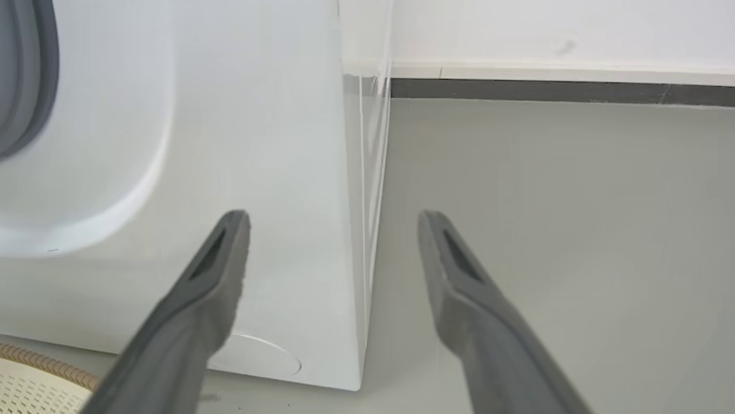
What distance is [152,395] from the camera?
6.2 centimetres

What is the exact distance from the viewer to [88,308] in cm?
38.2

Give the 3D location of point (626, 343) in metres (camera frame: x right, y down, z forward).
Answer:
(0.295, 0.156, 0.517)

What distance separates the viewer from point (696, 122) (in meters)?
0.782

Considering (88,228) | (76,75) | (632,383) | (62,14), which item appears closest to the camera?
(62,14)

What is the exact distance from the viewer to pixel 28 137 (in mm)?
247

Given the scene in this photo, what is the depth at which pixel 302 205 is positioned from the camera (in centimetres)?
23.7

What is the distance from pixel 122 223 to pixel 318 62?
0.187 m

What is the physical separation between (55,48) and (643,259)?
0.669 metres

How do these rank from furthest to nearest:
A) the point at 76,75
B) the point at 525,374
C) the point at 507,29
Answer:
the point at 507,29 > the point at 76,75 > the point at 525,374

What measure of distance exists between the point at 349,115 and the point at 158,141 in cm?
10.6

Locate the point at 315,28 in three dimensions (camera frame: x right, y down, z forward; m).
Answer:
(-0.020, -0.068, 0.160)

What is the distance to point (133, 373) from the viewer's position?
0.064 meters

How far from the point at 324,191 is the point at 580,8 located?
68.5 cm

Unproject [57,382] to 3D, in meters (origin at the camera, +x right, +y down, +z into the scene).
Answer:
(-0.274, 0.156, 0.351)

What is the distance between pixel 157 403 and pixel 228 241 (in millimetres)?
39

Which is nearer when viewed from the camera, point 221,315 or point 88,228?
point 221,315

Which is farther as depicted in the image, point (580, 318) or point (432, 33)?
point (432, 33)

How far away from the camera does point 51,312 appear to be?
401mm

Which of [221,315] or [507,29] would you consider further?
[507,29]

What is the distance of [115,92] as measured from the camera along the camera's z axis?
214mm

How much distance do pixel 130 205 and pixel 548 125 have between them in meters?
0.727

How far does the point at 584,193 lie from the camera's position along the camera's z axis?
2.224 ft
